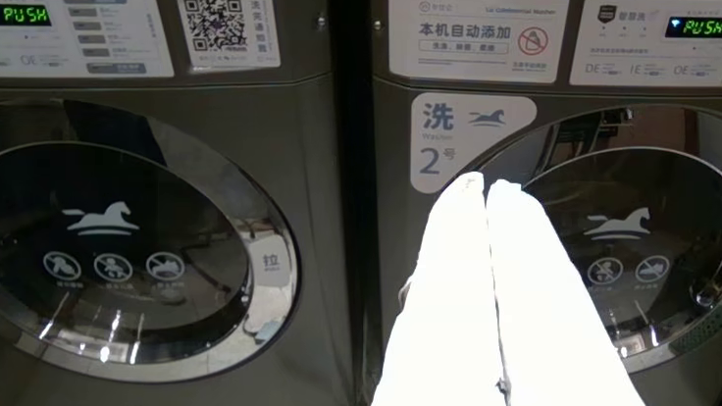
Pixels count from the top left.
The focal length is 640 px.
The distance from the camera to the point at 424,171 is 83.6 cm.
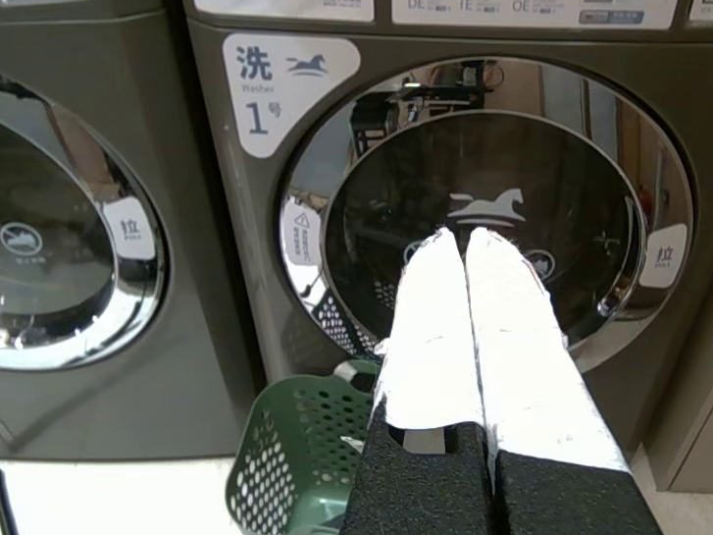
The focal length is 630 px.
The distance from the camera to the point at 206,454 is 124.9 cm.
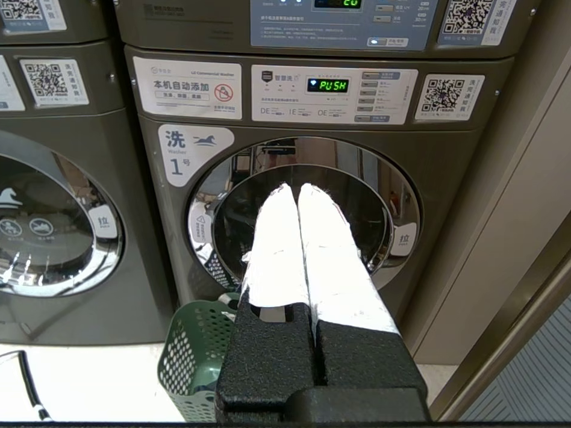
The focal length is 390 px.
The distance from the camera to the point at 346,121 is 71.7 cm.
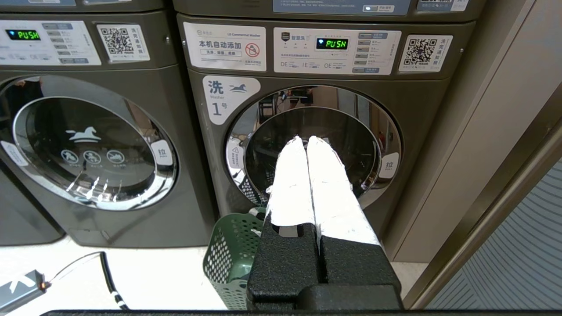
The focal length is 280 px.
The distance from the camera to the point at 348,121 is 77.4 cm.
